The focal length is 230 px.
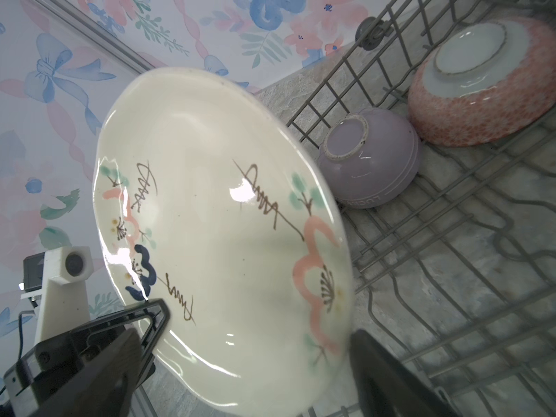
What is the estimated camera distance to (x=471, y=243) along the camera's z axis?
243 millimetres

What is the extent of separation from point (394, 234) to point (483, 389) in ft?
0.43

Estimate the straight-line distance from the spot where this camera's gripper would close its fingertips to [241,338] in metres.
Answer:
0.07

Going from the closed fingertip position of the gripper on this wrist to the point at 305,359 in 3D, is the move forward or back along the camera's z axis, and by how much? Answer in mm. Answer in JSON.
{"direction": "forward", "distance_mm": 33}

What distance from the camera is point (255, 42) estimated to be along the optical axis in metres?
0.48

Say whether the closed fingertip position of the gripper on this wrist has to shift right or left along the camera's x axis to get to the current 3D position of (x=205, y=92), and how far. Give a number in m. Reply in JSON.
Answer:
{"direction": "left", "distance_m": 0.019}

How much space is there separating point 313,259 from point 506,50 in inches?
9.55

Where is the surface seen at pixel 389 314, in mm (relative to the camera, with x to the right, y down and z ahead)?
(113, 104, 264)

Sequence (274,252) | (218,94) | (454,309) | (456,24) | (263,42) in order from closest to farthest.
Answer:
(218,94) < (274,252) < (454,309) < (456,24) < (263,42)

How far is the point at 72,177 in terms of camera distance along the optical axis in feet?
1.57

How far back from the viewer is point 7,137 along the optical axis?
39.5 centimetres

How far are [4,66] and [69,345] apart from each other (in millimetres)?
587

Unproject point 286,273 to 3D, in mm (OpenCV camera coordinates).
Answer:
(3, 32, 123)

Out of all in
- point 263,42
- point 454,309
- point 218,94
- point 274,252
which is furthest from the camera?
point 263,42

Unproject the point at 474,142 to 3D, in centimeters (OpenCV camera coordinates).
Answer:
(18.6, -5.9, 25.6)

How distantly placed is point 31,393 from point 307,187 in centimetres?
21.7

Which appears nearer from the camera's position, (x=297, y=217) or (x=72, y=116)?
(x=297, y=217)

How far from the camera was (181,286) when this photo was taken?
167 millimetres

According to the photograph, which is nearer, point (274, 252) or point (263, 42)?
point (274, 252)

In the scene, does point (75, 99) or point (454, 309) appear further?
point (75, 99)

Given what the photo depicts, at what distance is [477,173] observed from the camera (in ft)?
0.84

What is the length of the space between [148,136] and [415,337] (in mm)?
285

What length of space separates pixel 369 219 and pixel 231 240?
8.67 inches

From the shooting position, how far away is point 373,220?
0.979 ft

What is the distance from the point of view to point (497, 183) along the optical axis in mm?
246

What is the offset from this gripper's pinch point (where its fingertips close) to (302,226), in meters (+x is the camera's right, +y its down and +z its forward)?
(0.025, -0.043, 0.013)

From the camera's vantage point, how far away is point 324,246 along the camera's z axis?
0.340ft
